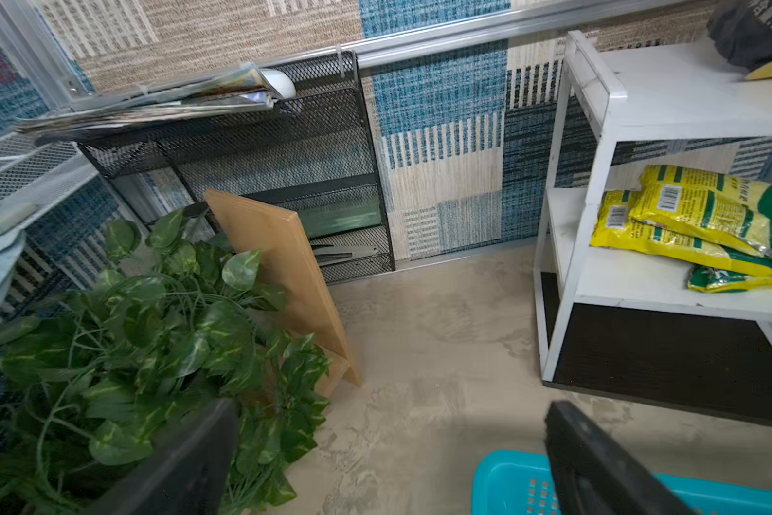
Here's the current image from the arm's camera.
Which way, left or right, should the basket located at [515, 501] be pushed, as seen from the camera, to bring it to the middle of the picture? left
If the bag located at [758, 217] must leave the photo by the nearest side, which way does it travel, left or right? right
